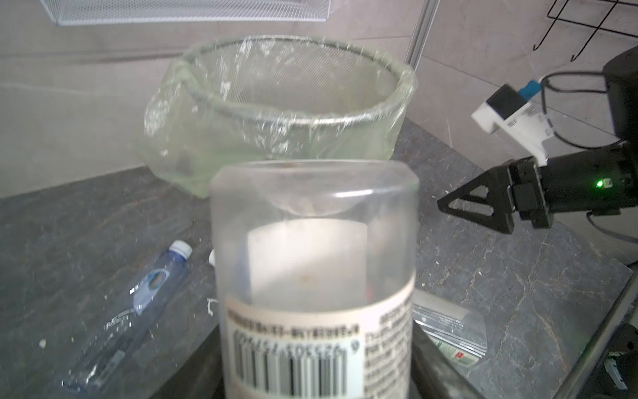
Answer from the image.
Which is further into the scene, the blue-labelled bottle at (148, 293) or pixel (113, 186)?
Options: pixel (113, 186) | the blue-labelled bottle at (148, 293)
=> pixel (113, 186)
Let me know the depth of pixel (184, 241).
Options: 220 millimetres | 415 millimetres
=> 415 millimetres
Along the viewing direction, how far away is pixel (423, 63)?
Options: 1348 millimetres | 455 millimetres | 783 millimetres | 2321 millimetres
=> 783 millimetres
